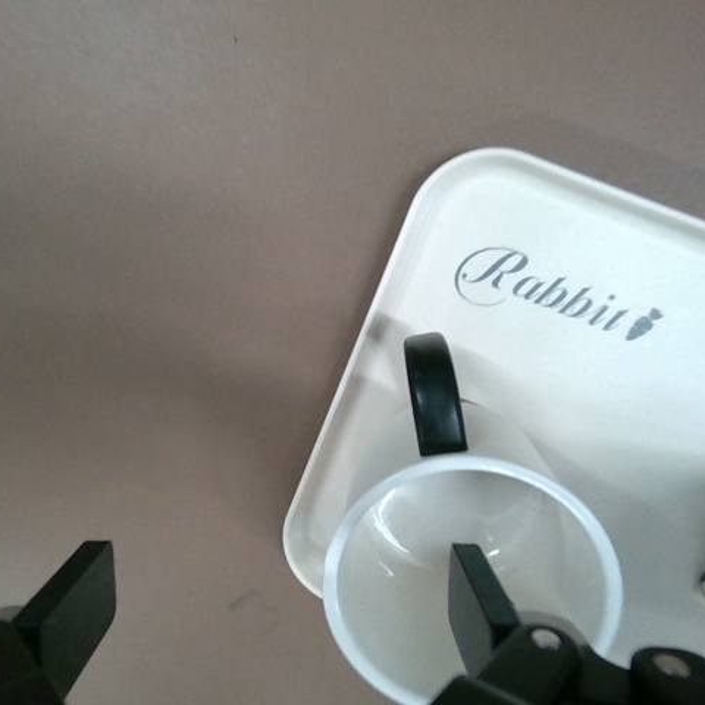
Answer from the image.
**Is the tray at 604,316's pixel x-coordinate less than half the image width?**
No

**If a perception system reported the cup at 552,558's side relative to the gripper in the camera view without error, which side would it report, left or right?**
Right

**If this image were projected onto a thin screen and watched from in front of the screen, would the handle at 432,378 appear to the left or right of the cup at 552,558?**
Left

